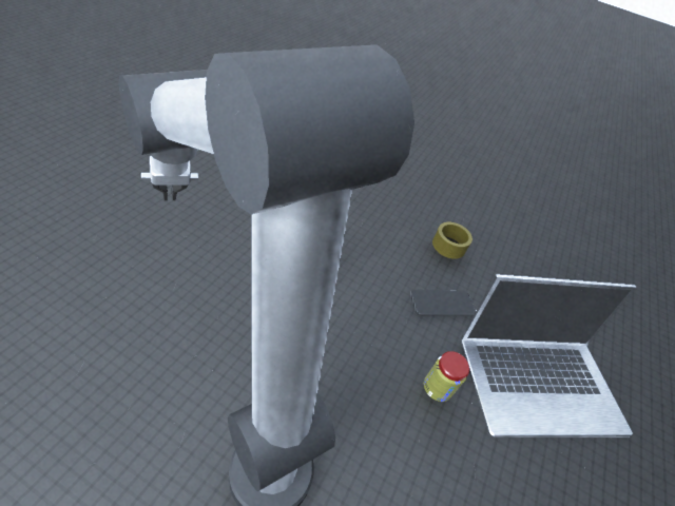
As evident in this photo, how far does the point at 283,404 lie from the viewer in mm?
487

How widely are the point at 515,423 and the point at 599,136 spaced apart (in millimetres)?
1583

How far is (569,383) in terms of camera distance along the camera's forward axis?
0.963 metres

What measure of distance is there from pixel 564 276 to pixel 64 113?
1.541m

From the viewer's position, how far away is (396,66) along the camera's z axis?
0.987ft

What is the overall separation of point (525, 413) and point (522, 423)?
0.081 ft

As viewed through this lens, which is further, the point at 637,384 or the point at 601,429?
the point at 637,384

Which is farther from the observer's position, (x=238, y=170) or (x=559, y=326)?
(x=559, y=326)

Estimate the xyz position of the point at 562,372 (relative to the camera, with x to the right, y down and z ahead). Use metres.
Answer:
(0.506, 0.269, 0.979)

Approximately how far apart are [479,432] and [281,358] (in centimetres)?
59.3

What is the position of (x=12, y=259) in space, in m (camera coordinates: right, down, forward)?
(-0.690, 0.015, 0.925)

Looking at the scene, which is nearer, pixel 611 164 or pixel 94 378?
pixel 94 378

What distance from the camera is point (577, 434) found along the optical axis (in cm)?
88.0

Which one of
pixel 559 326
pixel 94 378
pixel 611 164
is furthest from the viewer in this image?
pixel 611 164

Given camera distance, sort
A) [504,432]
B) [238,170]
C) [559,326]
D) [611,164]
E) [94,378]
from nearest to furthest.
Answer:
[238,170] → [94,378] → [504,432] → [559,326] → [611,164]

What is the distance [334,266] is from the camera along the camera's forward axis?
379 millimetres

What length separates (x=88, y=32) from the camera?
66.79 inches

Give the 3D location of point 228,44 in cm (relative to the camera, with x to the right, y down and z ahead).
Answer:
(-46.5, -88.7, 185.8)

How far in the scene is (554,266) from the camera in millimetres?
1252

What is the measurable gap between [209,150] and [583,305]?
0.865m

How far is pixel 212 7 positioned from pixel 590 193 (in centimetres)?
187.8

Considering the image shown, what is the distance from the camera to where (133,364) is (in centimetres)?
81.9

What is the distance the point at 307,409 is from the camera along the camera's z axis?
519 millimetres
